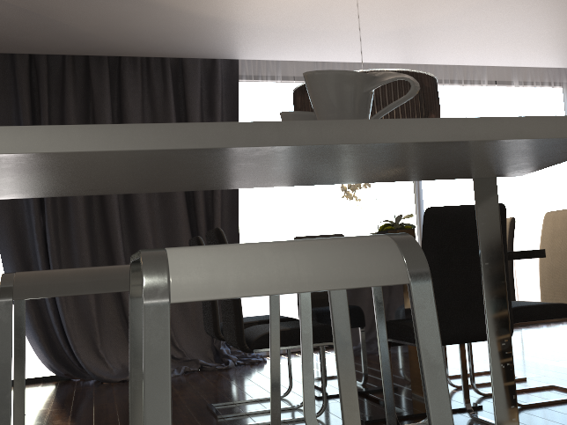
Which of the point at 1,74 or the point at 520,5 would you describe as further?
the point at 1,74

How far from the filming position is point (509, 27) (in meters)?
5.99

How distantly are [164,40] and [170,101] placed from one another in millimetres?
730

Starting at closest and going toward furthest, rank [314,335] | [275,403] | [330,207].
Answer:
[275,403] → [314,335] → [330,207]

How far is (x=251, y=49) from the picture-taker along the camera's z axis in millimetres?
6157

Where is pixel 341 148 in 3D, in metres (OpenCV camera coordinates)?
(0.10, -0.11, 1.30)

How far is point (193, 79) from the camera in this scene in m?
6.50

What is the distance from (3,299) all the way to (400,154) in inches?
38.2

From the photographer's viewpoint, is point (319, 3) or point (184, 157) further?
point (319, 3)

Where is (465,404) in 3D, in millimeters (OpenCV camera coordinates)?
(857, 905, 3634)

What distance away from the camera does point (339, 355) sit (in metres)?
1.26

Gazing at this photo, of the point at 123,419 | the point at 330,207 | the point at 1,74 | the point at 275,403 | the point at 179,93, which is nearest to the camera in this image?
the point at 275,403

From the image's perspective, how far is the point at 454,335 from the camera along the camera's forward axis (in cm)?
313

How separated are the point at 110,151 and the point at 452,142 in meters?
0.57

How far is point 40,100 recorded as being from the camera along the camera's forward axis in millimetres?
6107

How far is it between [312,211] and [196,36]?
80.4 inches

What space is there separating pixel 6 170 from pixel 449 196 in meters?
6.48

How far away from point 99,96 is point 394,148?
17.1 feet

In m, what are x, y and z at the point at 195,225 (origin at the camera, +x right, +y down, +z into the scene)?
(-0.75, 0.11, 6.61)

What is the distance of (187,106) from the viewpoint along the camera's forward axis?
6.48 metres

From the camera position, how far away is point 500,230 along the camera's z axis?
1993 mm

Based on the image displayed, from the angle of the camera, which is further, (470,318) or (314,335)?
(314,335)

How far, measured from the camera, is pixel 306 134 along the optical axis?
125 cm
